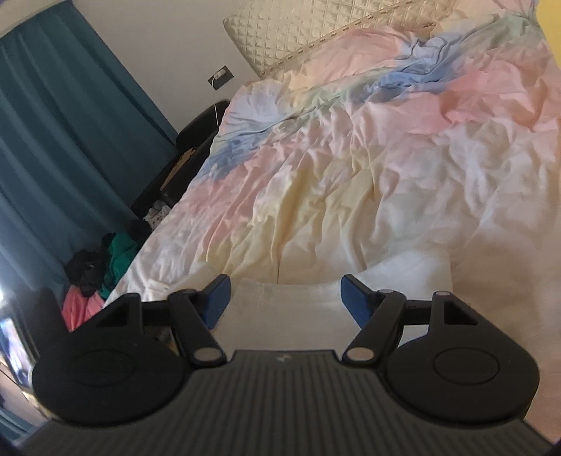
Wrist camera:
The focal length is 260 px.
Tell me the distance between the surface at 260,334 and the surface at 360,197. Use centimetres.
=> 19.5 cm.
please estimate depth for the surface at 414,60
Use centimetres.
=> 46.1 cm.
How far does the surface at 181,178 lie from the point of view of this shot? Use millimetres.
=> 1048 mm.
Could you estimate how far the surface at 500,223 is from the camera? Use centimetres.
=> 16.3 cm.
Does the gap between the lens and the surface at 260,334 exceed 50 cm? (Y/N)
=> N.
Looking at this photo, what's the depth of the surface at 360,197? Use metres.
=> 0.309 m.
